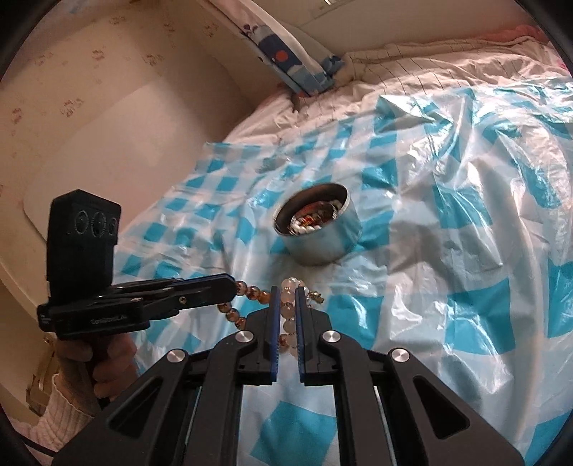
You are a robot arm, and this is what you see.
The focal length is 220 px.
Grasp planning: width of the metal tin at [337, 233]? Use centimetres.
8.6
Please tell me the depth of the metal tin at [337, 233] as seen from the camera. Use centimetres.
22.3
